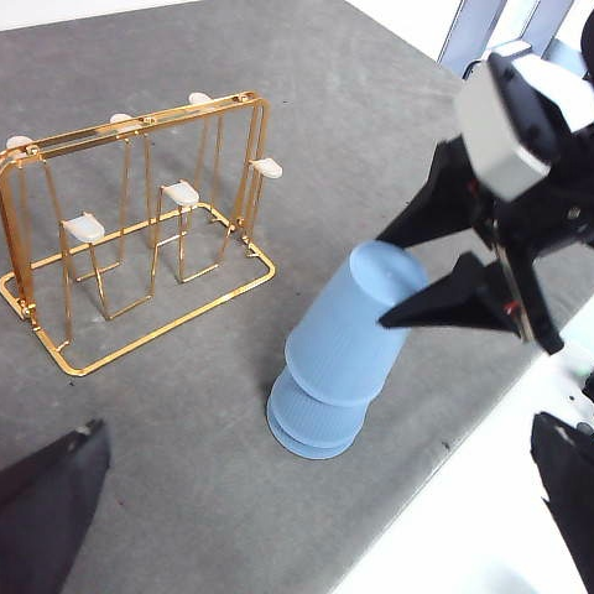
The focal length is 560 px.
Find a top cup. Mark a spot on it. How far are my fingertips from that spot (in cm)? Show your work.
Where the fingertips would meet: pixel (326, 432), depth: about 12.3 cm
Top cup: pixel (349, 329), depth: about 36.4 cm
Ahead = object depth - fingertip depth = 36.4 - 12.3 = 24.1 cm
Right of the fingertips: about 1.7 cm
Down from the fingertips: about -0.9 cm
Straight-line distance = sqrt(ahead^2 + right^2 + down^2) = sqrt(24.1^2 + 1.7^2 + (-0.9)^2) = 24.2 cm
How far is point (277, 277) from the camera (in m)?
0.60
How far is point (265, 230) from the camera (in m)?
0.65
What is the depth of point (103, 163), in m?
0.65
